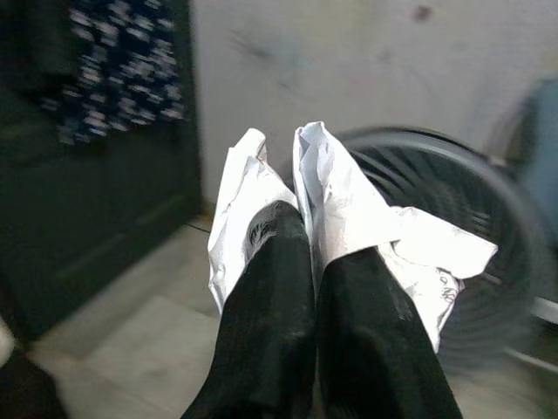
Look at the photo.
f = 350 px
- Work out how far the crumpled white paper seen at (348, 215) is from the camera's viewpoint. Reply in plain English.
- The camera sees the crumpled white paper seen at (348, 215) at a depth of 76 mm.
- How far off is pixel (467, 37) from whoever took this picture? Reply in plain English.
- Measured from the camera, pixel (467, 37) is 883 mm away.
